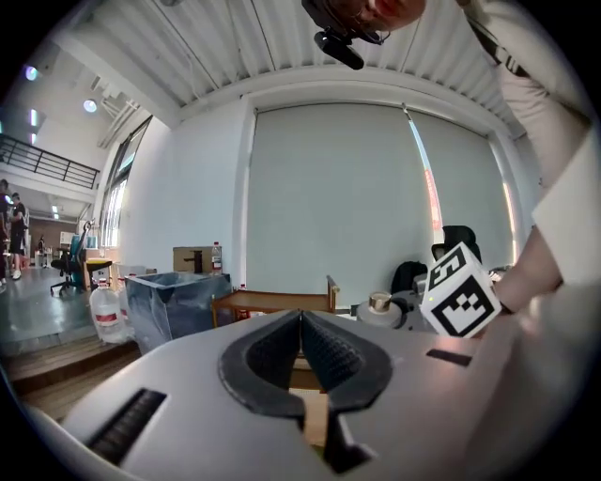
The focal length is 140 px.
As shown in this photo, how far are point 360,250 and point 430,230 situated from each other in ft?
2.41

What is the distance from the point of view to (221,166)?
108.6 cm

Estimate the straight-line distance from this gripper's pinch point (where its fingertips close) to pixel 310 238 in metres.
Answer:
1.05

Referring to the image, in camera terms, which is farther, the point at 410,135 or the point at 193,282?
the point at 410,135

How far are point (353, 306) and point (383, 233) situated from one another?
0.66 metres

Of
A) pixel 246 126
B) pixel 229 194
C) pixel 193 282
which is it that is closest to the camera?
pixel 193 282

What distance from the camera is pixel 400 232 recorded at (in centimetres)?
107.5

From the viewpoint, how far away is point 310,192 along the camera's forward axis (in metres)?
1.18

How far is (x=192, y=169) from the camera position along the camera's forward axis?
1.14 meters

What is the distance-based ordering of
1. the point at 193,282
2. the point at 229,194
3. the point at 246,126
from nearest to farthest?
the point at 193,282 → the point at 229,194 → the point at 246,126

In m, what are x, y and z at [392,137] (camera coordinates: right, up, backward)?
(0.946, 1.075, -1.135)

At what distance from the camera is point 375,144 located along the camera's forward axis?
1149mm

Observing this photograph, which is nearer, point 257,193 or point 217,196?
point 217,196

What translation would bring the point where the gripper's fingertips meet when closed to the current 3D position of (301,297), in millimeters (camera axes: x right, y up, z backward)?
(-3, -325, -798)

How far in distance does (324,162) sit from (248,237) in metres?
0.96

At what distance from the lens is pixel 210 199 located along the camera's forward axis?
1.07m

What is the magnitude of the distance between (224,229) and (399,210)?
1469mm

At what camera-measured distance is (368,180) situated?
3.718 ft

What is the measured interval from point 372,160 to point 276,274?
135.5 centimetres

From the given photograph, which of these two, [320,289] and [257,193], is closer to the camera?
[320,289]

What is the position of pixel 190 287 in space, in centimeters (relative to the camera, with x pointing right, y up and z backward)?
(-57.1, -23.9, -60.4)

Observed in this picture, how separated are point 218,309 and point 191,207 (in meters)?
0.95

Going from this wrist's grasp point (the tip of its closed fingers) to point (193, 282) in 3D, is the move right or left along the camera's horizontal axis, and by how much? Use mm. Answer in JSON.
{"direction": "left", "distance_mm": 580}

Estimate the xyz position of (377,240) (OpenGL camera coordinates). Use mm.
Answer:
(628, 6, -1093)

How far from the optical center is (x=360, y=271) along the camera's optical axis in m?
1.09

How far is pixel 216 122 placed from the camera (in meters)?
1.17

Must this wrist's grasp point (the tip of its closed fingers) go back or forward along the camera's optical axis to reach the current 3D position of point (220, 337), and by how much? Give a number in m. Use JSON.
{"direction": "back", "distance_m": 0.046}
